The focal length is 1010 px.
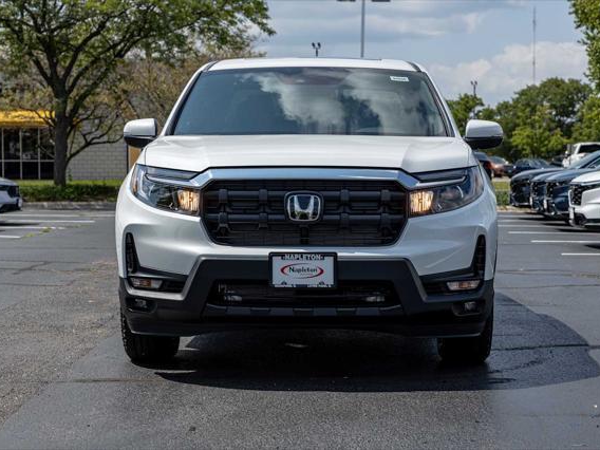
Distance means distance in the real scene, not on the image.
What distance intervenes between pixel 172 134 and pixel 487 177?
2033 millimetres

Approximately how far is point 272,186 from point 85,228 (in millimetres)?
14733

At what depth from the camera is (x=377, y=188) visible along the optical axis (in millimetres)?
5446

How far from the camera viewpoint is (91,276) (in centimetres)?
1110

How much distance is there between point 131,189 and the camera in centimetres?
583

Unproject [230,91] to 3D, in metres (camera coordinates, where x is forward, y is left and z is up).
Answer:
(6.85, 0.47, 0.90)

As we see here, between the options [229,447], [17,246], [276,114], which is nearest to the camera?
[229,447]

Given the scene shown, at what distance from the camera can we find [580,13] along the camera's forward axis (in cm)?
3650

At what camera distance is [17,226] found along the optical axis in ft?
65.2

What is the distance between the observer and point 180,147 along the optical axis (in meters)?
5.90

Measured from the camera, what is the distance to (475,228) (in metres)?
5.52

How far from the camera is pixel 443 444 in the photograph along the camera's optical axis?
15.0ft

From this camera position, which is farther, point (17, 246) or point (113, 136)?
point (113, 136)

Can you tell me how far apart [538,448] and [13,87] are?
104 feet

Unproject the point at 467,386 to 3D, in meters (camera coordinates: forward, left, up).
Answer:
(5.66, -0.94, -0.90)

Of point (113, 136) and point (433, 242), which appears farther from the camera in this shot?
point (113, 136)

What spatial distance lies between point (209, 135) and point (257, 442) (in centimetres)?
240

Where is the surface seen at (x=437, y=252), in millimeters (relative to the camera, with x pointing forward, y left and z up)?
(5384, -734, -149)

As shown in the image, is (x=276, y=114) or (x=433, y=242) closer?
(x=433, y=242)

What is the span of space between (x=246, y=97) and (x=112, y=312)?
2538mm

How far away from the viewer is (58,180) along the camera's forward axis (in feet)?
101

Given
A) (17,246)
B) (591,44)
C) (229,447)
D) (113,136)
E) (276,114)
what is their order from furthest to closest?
(113,136), (591,44), (17,246), (276,114), (229,447)

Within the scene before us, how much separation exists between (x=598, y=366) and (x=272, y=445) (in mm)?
2622
